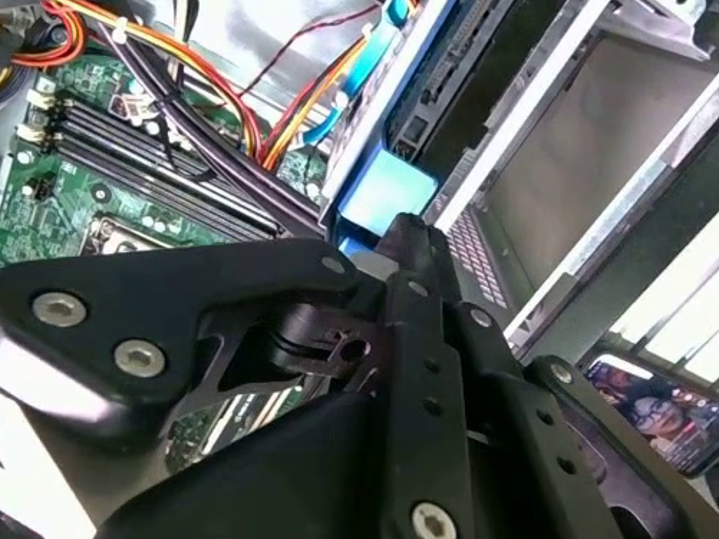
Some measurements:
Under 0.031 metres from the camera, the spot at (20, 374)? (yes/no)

no

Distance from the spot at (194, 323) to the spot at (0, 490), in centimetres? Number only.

3.3

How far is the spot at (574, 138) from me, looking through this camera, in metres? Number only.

0.269

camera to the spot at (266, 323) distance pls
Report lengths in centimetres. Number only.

10.8

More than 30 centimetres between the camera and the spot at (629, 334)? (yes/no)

yes

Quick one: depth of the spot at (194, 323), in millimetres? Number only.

82

